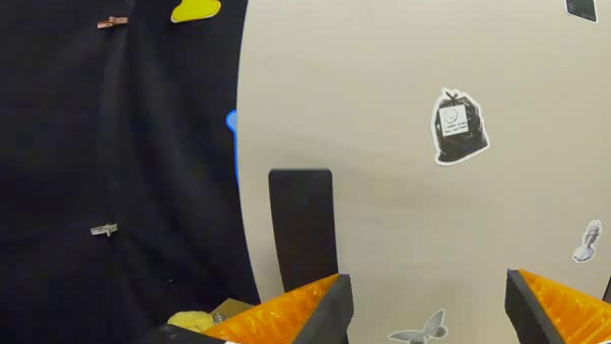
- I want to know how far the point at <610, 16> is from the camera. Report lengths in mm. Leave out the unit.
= 170
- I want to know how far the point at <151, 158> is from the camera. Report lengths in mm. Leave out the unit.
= 840
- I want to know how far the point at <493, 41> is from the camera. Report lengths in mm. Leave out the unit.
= 185
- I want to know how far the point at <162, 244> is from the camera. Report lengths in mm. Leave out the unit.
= 867
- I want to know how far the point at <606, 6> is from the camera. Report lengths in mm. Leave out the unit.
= 168
